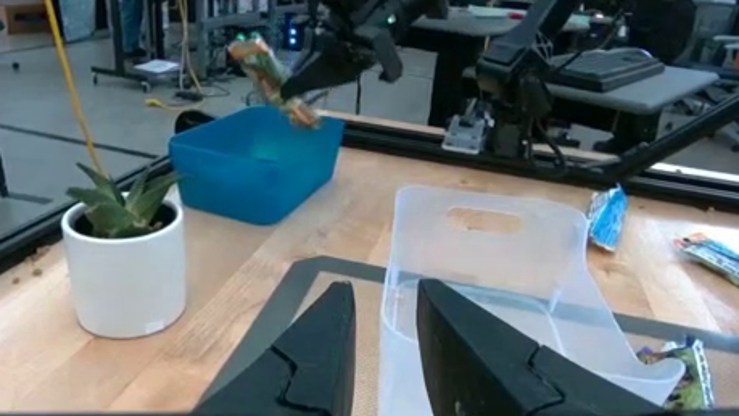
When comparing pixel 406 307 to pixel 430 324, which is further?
pixel 406 307

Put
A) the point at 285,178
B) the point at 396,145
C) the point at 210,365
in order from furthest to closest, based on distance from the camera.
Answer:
the point at 396,145 → the point at 285,178 → the point at 210,365

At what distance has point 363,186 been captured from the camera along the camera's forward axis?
2.058ft

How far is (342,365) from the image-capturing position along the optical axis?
7.2cm

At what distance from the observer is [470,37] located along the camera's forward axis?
1.036m

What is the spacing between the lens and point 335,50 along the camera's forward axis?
0.531 metres

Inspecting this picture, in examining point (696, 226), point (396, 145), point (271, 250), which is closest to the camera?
point (271, 250)

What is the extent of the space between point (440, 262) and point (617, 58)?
0.998 meters

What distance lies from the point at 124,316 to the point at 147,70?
11.518 ft

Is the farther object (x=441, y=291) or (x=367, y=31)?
(x=367, y=31)

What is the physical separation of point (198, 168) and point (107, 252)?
211mm

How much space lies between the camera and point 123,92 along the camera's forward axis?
3383 mm

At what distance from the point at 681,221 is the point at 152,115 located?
2.922 metres

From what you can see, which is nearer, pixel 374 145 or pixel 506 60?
pixel 506 60

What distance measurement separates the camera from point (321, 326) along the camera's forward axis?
0.271ft

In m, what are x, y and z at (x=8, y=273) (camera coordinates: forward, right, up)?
(0.387, -0.283, -0.051)

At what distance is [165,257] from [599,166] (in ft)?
1.917

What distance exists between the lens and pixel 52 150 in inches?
98.13

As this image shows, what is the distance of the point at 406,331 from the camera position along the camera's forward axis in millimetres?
378

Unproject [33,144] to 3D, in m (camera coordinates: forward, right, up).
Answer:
(2.536, -1.723, 0.325)

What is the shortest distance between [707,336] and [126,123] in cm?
291.1

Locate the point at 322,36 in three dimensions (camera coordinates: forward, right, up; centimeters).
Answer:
(53.8, -4.9, 17.8)

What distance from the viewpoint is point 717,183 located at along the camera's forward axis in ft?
2.365
